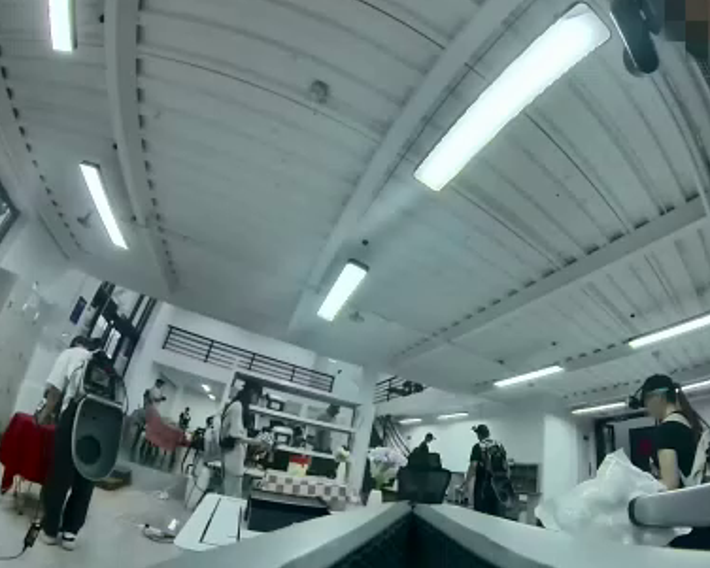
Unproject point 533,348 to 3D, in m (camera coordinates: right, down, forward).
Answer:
(2.653, 0.878, 3.651)

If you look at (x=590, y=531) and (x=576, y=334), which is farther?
(x=576, y=334)

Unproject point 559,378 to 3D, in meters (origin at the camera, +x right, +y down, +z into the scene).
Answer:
(3.716, 1.599, 4.139)

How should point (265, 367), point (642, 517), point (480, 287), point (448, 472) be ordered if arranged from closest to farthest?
point (642, 517)
point (448, 472)
point (480, 287)
point (265, 367)

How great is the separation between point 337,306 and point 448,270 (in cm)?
124.3

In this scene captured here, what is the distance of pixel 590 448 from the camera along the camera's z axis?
158.25 inches

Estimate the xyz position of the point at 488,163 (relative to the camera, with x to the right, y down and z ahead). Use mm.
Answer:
(875, -879, 1845)

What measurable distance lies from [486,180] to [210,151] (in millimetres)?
2145

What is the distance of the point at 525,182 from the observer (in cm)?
184.3

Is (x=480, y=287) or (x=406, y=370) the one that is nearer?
(x=480, y=287)

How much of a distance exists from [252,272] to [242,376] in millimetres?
1439

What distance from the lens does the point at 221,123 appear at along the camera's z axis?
2077mm

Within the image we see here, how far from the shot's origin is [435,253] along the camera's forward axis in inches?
106.75

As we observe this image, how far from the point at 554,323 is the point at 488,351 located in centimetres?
125.6

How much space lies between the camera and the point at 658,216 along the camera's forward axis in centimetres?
153.2

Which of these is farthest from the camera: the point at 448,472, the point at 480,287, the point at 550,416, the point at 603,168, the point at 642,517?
the point at 550,416

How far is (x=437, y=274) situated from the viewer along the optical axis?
294.4cm

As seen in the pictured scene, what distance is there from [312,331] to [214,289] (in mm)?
1653

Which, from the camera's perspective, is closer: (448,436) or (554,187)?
(554,187)

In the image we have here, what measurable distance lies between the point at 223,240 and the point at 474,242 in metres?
2.63

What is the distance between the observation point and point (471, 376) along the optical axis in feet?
16.41

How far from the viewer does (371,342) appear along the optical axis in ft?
15.58

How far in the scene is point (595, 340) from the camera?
305.9 cm
